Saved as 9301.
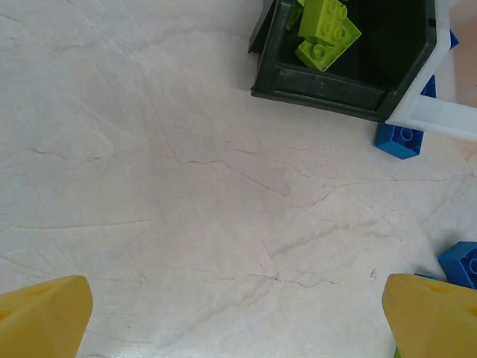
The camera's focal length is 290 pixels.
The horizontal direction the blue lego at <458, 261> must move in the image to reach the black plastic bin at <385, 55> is left.
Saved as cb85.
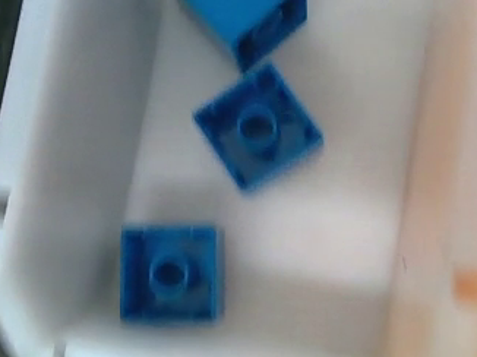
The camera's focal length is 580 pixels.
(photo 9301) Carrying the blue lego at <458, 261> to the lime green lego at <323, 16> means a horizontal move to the left in the frame.
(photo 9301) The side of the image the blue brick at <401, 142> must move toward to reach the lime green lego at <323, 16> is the left.
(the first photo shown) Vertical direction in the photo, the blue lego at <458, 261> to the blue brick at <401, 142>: up.
